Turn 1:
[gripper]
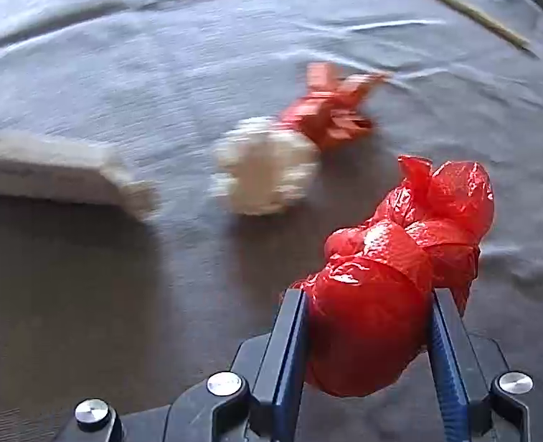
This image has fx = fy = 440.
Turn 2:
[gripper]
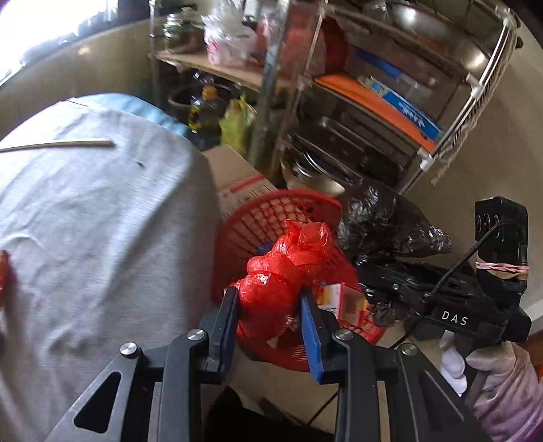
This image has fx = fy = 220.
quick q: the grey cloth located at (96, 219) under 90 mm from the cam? No
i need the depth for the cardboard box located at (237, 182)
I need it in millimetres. 488 mm
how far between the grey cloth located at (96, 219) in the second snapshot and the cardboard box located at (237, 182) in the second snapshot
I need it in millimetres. 337 mm
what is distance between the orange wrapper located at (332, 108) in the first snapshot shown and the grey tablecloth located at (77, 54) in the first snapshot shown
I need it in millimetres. 200 mm
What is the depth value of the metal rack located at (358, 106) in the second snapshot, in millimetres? 378 mm
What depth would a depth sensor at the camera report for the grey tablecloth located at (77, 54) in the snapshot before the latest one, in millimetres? 294 mm
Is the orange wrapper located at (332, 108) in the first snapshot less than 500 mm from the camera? Yes
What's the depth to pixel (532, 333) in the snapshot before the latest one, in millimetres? 198 mm
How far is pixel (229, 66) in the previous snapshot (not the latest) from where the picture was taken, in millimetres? 294 mm
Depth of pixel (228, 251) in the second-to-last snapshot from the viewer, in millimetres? 218 mm
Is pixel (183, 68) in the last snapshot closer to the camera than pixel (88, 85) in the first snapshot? No
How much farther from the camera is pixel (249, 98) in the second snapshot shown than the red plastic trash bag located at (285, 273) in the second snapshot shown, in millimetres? 508 mm
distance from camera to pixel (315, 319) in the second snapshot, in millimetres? 89 mm
